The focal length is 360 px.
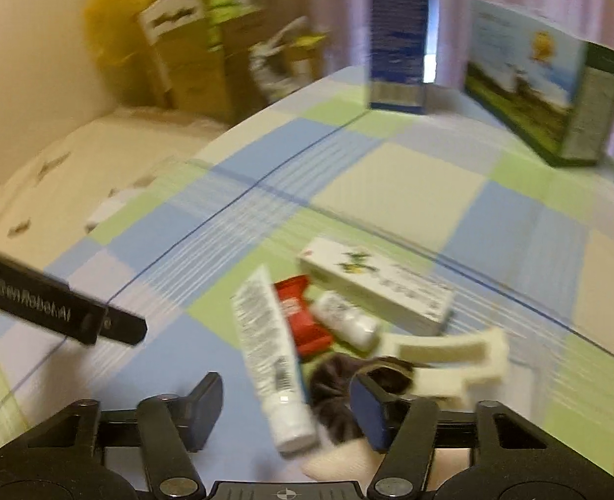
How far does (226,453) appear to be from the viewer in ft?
0.679

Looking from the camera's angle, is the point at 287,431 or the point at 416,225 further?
the point at 416,225

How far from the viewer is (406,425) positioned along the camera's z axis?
7.8 cm

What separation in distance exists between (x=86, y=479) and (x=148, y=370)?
226 millimetres

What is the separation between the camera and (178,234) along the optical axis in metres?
0.365

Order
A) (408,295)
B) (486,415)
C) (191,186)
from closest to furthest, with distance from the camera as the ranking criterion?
(486,415)
(408,295)
(191,186)

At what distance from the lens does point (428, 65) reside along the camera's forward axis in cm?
48.5

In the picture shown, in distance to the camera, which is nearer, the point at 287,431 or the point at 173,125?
the point at 287,431

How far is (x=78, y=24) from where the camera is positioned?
1123 mm

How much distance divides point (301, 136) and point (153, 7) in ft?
3.778

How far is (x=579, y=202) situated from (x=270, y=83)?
3.252 ft

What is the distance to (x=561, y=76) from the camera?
0.366 m

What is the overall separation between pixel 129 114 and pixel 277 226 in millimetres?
1356

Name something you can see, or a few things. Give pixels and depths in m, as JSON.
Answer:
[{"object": "tube", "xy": [272, 356], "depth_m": 0.233}]

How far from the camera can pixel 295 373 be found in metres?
0.220

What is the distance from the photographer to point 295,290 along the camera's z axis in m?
0.272

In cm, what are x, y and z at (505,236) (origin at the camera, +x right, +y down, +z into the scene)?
(20.7, -1.9, 34.5)

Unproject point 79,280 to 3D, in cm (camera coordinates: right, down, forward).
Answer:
(-23.1, 2.6, 32.2)
